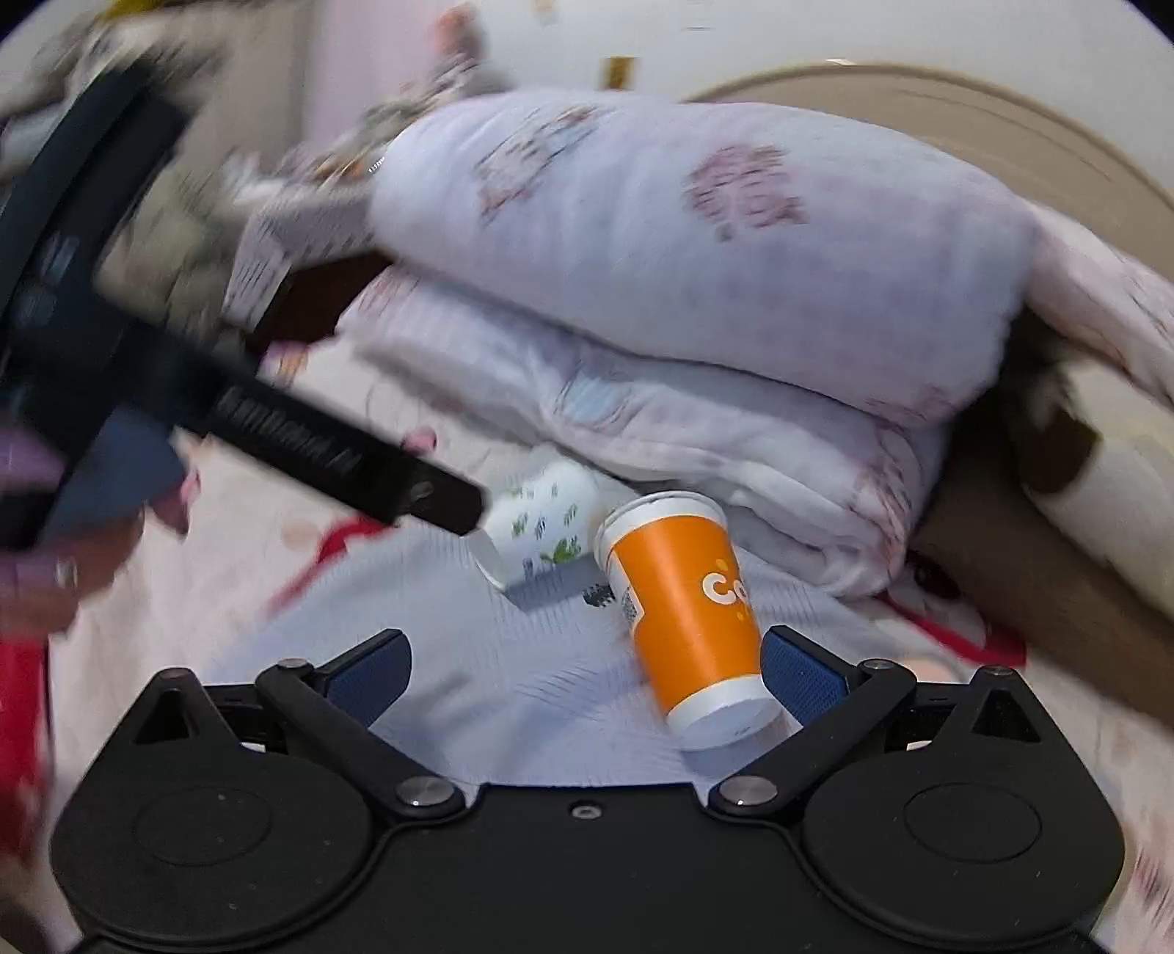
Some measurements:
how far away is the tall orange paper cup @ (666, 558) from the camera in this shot Around 302 mm
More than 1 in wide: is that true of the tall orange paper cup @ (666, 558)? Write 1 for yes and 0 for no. 1
